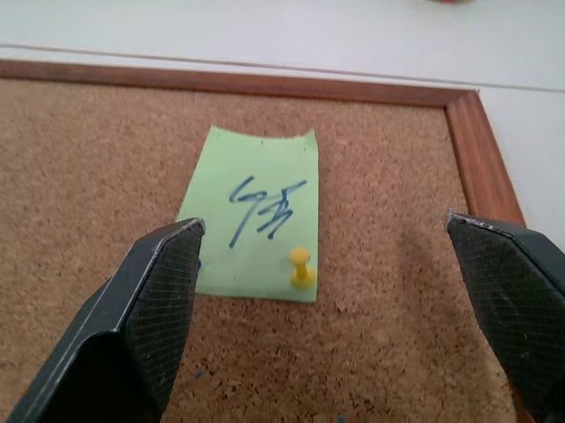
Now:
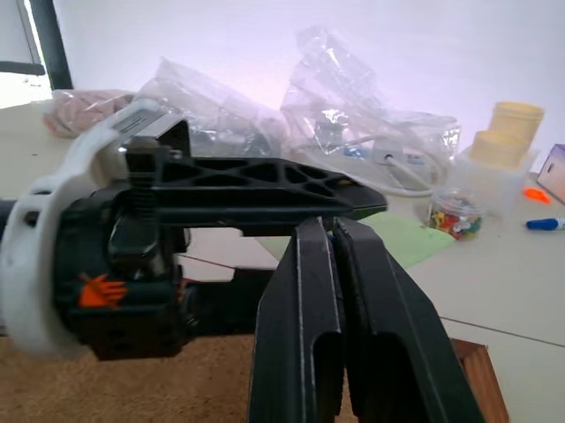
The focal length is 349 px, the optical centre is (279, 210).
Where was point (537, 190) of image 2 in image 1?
out of view
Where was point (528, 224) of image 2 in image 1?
out of view
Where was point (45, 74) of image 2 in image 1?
out of view
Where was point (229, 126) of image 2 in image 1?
out of view
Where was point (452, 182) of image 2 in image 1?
out of view
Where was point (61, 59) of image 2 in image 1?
out of view
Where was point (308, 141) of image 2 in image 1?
out of view
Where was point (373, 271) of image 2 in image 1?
on the gripper
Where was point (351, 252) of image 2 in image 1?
on the gripper
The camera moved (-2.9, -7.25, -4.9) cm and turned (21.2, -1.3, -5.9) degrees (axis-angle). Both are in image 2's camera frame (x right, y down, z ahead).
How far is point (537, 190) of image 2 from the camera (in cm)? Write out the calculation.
Same point in image 1: out of view, so can't triangulate
Depth ≈ 48.2 cm
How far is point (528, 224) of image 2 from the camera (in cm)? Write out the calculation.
Same point in image 1: out of view, so can't triangulate
Depth ≈ 39.4 cm
